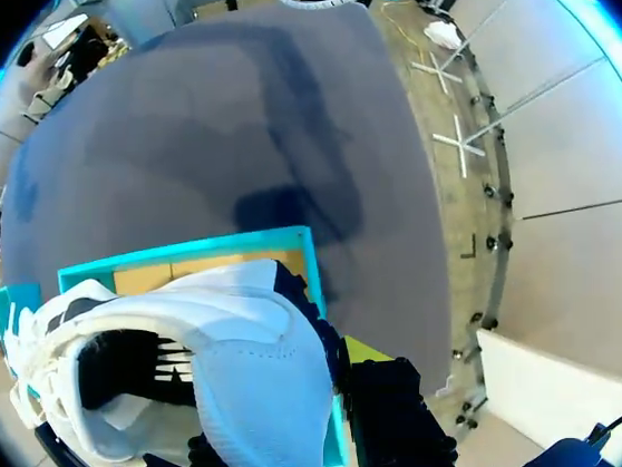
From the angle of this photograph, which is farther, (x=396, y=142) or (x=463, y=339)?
(x=463, y=339)

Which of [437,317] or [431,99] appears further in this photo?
[431,99]

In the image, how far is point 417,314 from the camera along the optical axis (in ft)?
1.13

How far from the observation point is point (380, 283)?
34.6 cm

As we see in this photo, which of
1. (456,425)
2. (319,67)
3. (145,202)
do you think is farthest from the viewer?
(456,425)

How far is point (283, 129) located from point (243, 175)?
0.10 meters

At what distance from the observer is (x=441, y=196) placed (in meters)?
1.17

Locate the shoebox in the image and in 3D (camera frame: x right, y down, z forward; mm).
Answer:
(209, 247), at (-94, 12, 202)

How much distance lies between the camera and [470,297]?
1.11m

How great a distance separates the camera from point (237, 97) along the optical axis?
1.204 feet

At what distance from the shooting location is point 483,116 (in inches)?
49.73

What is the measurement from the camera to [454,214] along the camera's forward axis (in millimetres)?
1158

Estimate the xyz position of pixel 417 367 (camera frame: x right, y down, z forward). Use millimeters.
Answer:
(185, 233, 334)

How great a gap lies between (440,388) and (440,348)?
0.09 metres

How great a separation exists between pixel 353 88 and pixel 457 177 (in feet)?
3.70

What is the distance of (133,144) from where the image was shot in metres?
0.35

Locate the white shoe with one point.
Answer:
(209, 365)

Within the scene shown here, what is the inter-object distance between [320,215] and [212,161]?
0.656 feet

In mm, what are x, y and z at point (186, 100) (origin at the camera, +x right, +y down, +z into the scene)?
(-245, -262, 363)
